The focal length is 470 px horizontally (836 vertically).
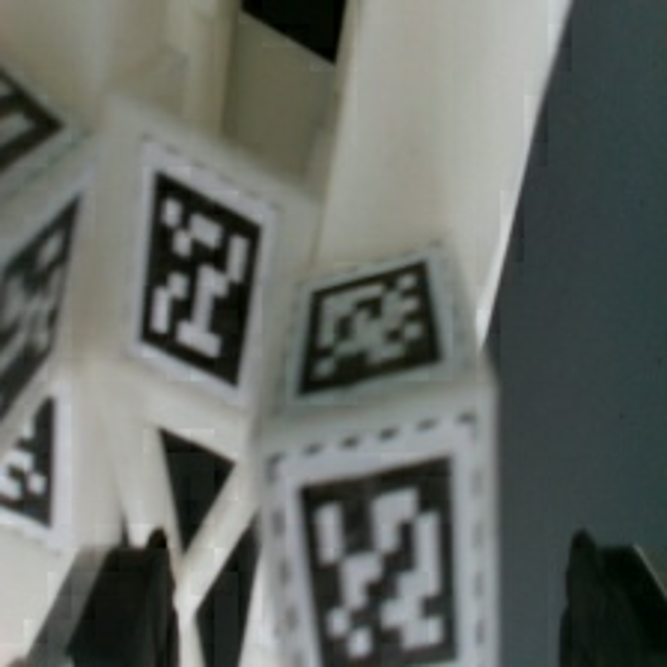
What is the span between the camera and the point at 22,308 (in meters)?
0.070

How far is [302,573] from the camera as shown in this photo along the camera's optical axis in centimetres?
6.4

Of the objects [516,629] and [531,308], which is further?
[516,629]

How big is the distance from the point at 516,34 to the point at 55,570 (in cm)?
10.9

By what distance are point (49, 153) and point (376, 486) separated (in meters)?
0.058

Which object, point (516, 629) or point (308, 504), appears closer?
point (308, 504)

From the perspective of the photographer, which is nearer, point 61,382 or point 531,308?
point 61,382

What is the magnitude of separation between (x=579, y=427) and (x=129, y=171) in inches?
7.51

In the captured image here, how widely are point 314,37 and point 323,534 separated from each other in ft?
0.426

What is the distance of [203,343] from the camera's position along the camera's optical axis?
9.0 centimetres

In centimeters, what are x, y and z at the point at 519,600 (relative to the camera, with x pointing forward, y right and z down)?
(22.6, 8.7, 7.3)

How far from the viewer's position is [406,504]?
6.1 centimetres

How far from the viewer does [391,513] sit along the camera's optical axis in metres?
0.062

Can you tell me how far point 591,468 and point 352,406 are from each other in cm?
18.7

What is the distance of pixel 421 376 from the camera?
6.2 cm

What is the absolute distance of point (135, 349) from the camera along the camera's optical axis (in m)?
0.091

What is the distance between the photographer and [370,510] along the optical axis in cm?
6.2

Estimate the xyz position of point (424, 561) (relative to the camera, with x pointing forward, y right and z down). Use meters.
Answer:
(0.063, 0.012, 0.018)

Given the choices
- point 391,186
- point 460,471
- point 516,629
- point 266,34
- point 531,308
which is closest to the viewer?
point 460,471

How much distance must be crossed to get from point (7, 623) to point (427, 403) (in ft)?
0.338

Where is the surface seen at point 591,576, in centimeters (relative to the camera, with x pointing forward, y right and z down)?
(7.7, 4.1, 2.3)

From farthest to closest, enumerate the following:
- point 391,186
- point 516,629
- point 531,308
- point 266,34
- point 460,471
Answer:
point 516,629, point 531,308, point 266,34, point 391,186, point 460,471

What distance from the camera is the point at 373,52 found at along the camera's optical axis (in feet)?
0.254
